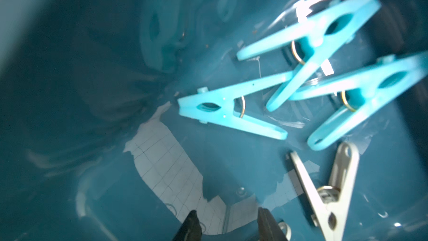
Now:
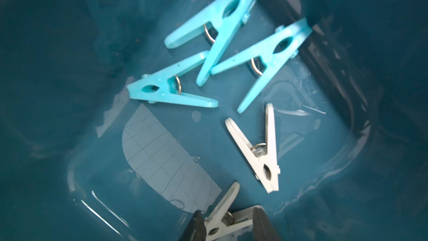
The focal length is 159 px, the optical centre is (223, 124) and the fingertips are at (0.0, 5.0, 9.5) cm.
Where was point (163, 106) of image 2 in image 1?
[212, 128]
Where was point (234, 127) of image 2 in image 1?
[300, 164]
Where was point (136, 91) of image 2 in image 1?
[188, 107]
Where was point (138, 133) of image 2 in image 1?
[176, 155]
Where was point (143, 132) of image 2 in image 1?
[182, 155]
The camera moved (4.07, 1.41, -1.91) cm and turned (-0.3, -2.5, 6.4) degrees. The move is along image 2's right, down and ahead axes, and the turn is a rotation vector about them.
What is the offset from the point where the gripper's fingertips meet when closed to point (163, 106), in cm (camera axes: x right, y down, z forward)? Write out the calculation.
Match in image 1: (212, 128)
Lens distortion: small
With the camera's turn undone = (212, 128) rotated by (0.3, 2.5, -6.4) degrees = (219, 128)
Shift in x = 219 − 163 = 56 px
Pixels from centre = 219 − 223 = -4 px
Depth = (focal length × move right − pixels from centre × move ahead) ÷ shift = (159 × 4.07 − (-4) × (-1.91)) ÷ 56 = (647.13 − 7.64) ÷ 56 = 639.49 ÷ 56 = 11.4 cm
Right of the camera = (x − centre x) × depth ÷ focal length = (163 − 223) × 11.4 ÷ 159 = -4.3 cm
Down from the camera = (y − centre y) × depth ÷ focal length = (106 − 124) × 11.4 ÷ 159 = -1.3 cm
Offset = (right, down, depth) − fingertips = (-4.3, -1.3, 11.4) − (0.0, 5.0, 9.5) = (-4.3, -6.3, 1.9) cm
Between the fingers? no
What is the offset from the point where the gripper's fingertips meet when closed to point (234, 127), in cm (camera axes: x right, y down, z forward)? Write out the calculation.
Match in image 1: (300, 164)
Lens distortion: small
With the camera's turn undone = (300, 164) rotated by (0.3, 2.5, -6.4) degrees = (313, 155)
Shift in x = 313 − 234 = 79 px
Pixels from centre = 313 − 223 = 90 px
Depth = (focal length × move right − pixels from centre × move ahead) ÷ shift = (159 × 4.07 − 90 × (-1.91)) ÷ 79 = (647.13 − (-171.9)) ÷ 79 = 819.03 ÷ 79 = 10.4 cm
Right of the camera = (x − centre x) × depth ÷ focal length = (234 − 223) × 10.4 ÷ 159 = 0.7 cm
Down from the camera = (y − centre y) × depth ÷ focal length = (127 − 124) × 10.4 ÷ 159 = 0.2 cm
Offset = (right, down, depth) − fingertips = (0.7, 0.2, 10.4) − (0.0, 5.0, 9.5) = (0.7, -4.8, 0.9) cm
Between the fingers? no
